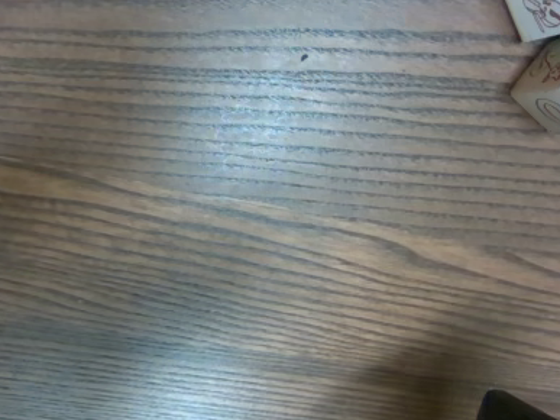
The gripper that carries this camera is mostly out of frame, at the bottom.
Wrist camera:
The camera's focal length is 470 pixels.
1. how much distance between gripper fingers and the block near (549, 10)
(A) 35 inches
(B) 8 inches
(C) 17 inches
(B)
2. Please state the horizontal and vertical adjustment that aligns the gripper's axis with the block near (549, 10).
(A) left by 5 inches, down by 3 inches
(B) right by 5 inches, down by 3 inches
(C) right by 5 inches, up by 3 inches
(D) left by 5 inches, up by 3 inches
(C)
